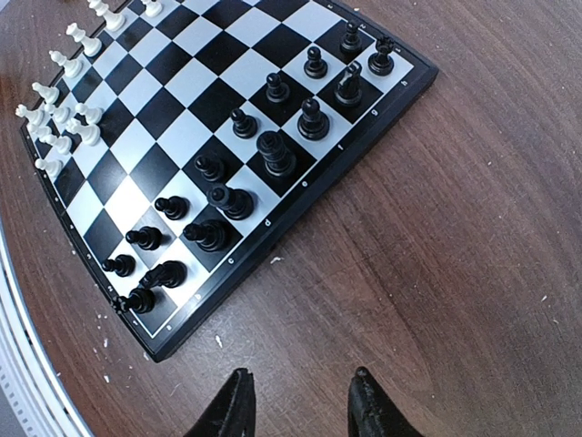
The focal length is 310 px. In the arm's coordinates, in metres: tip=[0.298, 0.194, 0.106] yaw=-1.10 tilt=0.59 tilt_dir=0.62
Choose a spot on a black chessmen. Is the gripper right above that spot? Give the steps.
Black chessmen: at (314, 122)
Where the gripper would land: (315, 327)
Error right in the picture ≈ 0.004 m
Error up in the picture ≈ 0.119 m
Picture right, in the arm's axes = (cos(yaw), sin(yaw)) = (cos(-1.10), sin(-1.10)) = (0.454, -0.891)
Picture up, in the arm's axes = (-sin(yaw), cos(yaw)) = (0.891, 0.454)
Move = error right · picture right + error up · picture up = 0.004 · (0.454, -0.891) + 0.119 · (0.891, 0.454) = (0.108, 0.050) m
New position = tip + move = (0.298, 0.194) + (0.108, 0.050) = (0.406, 0.244) m
Length of the move = √(0.108² + 0.050²) = 0.119 m
Lined up (within 0.02 m)? 0.119 ≥ 0.02, so no
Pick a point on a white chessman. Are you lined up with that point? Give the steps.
White chessman: at (92, 45)
Where the gripper would land: (315, 327)
Error right in the picture ≈ -0.195 m
Error up in the picture ≈ 0.236 m
Picture right, in the arm's axes = (cos(yaw), sin(yaw)) = (cos(-1.10), sin(-1.10)) = (0.454, -0.891)
Picture up, in the arm's axes = (-sin(yaw), cos(yaw)) = (0.891, 0.454)
Move = error right · picture right + error up · picture up = -0.195 · (0.454, -0.891) + 0.236 · (0.891, 0.454) = (0.122, 0.281) m
New position = tip + move = (0.298, 0.194) + (0.122, 0.281) = (0.420, 0.475) m
Length of the move = √(0.122² + 0.281²) = 0.306 m
Lined up (within 0.02 m)? 0.306 ≥ 0.02, so no
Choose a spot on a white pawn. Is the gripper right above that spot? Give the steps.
White pawn: at (74, 66)
Where the gripper would land: (315, 327)
Error right in the picture ≈ -0.214 m
Error up in the picture ≈ 0.219 m
Picture right, in the arm's axes = (cos(yaw), sin(yaw)) = (cos(-1.10), sin(-1.10)) = (0.454, -0.891)
Picture up, in the arm's axes = (-sin(yaw), cos(yaw)) = (0.891, 0.454)
Move = error right · picture right + error up · picture up = -0.214 · (0.454, -0.891) + 0.219 · (0.891, 0.454) = (0.098, 0.290) m
New position = tip + move = (0.298, 0.194) + (0.098, 0.290) = (0.396, 0.484) m
Length of the move = √(0.098² + 0.290²) = 0.306 m
Lined up (within 0.02 m)? 0.306 ≥ 0.02, so no
